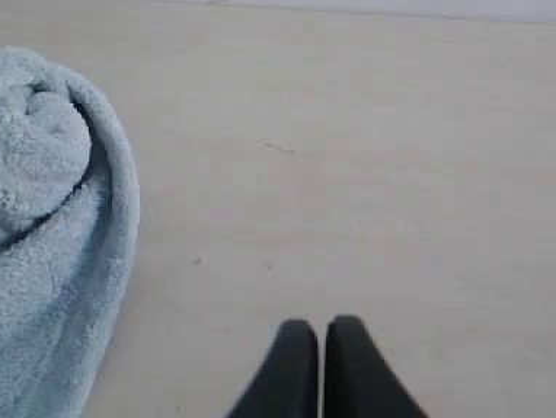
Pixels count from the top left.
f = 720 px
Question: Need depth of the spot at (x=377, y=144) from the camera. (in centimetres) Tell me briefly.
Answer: 47.9 centimetres, roughly.

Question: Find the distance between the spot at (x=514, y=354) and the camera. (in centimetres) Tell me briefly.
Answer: 33.4 centimetres.

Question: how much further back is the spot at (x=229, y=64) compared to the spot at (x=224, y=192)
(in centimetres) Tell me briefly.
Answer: Roughly 13.7 centimetres.

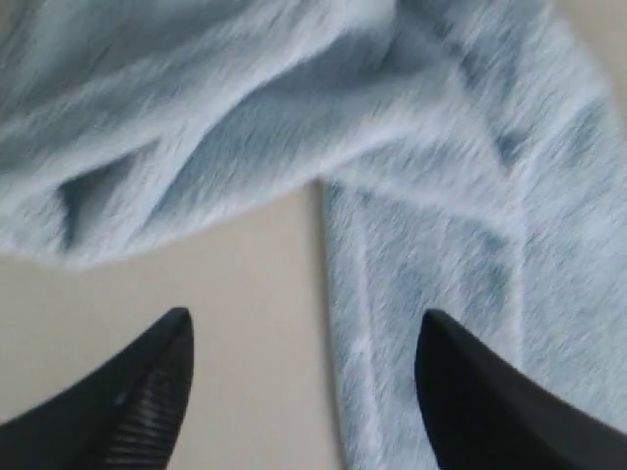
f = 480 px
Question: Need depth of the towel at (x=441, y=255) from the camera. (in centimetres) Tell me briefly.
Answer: 27.0 centimetres, roughly.

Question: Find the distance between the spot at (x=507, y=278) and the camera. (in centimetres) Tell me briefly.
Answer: 28.5 centimetres.

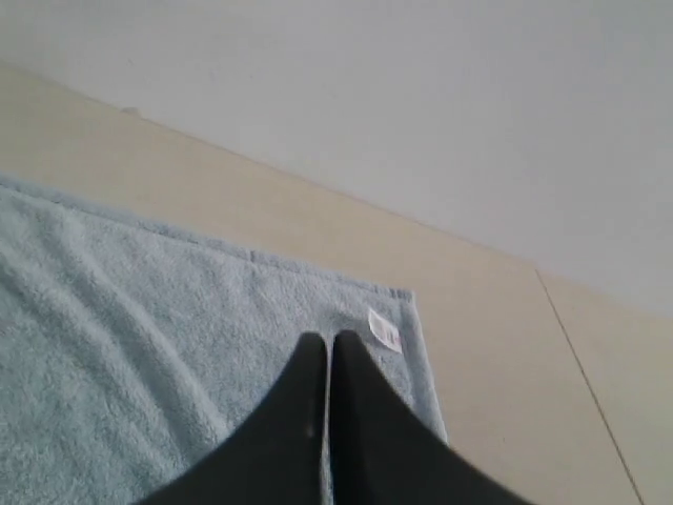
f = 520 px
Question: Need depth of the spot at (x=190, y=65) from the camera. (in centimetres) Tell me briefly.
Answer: 61.7 centimetres, roughly.

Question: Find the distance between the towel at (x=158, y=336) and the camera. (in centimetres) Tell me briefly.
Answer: 40.4 centimetres.

